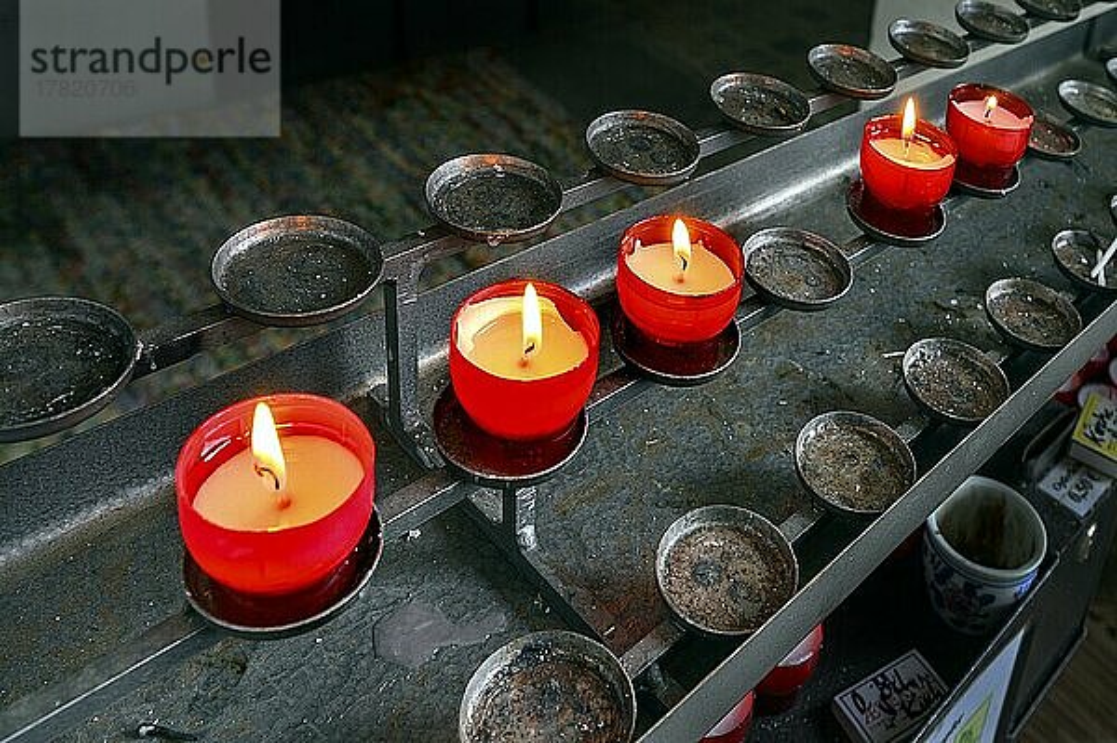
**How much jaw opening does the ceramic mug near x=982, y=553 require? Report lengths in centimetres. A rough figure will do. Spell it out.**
Eight centimetres.

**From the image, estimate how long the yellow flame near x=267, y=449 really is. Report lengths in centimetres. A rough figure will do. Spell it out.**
Three centimetres.

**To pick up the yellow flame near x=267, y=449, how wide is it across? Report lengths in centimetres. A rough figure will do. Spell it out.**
One centimetre.

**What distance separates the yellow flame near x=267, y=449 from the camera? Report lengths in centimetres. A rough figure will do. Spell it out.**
Fifty-six centimetres.

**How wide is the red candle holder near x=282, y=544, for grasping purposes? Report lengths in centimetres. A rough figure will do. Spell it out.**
Seven centimetres.

